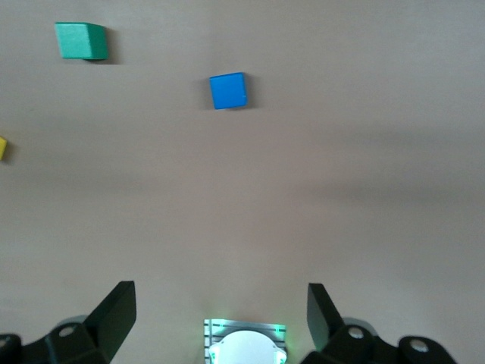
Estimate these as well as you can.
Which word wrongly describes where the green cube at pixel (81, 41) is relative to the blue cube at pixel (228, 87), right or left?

right

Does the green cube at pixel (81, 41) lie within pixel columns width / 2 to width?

no

